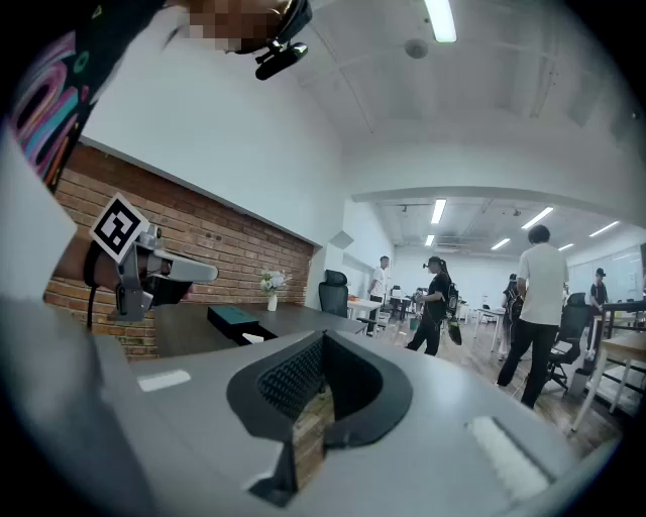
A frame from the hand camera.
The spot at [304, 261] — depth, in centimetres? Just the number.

168.4

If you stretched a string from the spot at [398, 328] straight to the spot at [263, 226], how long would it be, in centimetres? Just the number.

382.3

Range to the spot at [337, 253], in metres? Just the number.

1.919

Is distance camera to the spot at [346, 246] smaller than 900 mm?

no

